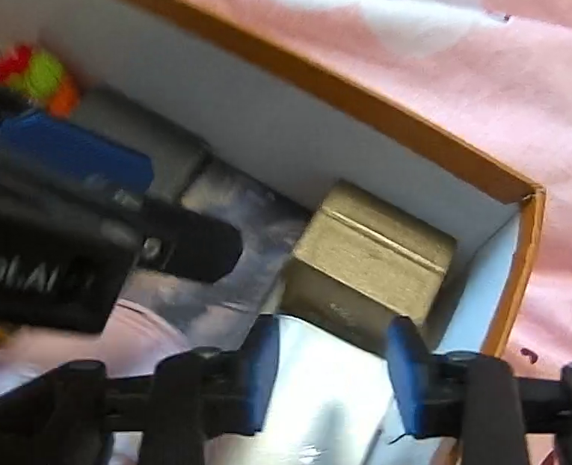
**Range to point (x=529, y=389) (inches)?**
3.5 inches.

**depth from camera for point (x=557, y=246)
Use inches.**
11.1 inches.

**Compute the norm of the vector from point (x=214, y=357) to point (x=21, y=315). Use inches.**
1.5 inches.

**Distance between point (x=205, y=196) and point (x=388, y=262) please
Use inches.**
4.1 inches.

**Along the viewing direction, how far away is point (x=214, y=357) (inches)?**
4.1 inches.

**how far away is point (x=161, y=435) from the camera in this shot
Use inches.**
2.9 inches.

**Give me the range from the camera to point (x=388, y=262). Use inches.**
9.3 inches.

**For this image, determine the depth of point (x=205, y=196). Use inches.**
11.3 inches.

